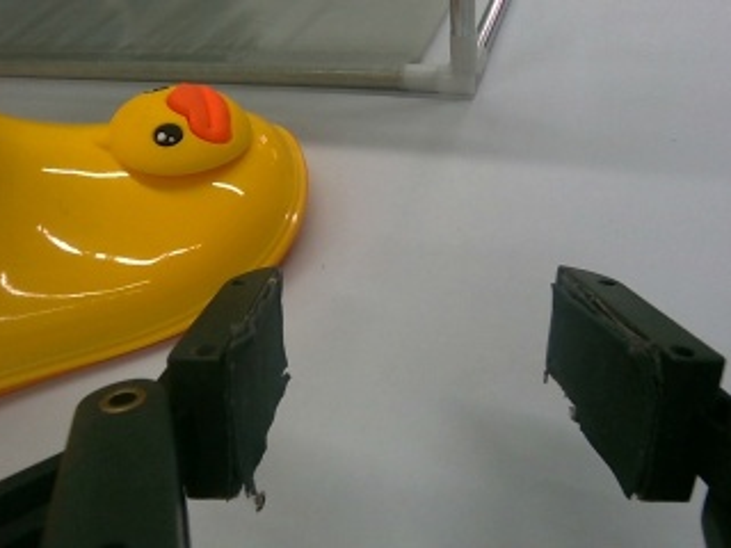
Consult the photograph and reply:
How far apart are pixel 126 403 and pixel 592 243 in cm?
14.5

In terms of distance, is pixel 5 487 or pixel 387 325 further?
pixel 387 325

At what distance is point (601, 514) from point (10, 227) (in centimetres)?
17.6

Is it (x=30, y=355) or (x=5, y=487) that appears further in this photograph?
(x=30, y=355)

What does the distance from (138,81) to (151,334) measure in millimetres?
197

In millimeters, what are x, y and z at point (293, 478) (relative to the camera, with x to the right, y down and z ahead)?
(-19, 54, 132)

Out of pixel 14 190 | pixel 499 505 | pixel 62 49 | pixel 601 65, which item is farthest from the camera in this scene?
pixel 62 49

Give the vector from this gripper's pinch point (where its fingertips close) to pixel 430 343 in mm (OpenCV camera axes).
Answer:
(9, 14, 37)

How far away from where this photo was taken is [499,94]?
22.0cm

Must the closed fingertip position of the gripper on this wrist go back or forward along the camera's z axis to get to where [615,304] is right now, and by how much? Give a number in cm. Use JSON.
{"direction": "back", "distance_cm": 3.4}

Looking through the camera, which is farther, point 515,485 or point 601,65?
point 601,65

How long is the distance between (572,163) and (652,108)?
46 mm

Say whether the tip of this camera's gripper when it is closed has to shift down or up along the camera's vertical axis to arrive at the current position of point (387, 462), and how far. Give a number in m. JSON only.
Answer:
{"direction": "down", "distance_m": 0.043}

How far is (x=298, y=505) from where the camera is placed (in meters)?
0.127

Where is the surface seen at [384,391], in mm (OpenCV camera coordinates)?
(6, 34, 142)

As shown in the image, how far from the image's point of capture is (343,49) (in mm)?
265

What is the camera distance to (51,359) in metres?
0.154

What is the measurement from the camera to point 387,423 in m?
0.136

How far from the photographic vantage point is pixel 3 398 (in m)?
0.165

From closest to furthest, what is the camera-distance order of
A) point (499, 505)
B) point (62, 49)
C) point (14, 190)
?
point (499, 505) → point (14, 190) → point (62, 49)

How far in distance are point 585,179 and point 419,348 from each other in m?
0.091

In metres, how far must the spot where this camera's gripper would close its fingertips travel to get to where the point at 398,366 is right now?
0.040

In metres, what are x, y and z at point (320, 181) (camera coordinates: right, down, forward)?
(-0.018, -0.038, 0.204)

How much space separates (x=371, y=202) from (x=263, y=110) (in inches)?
3.62

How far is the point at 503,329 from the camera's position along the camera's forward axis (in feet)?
0.484

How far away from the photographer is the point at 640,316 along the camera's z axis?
0.075 m

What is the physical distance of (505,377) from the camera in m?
0.138
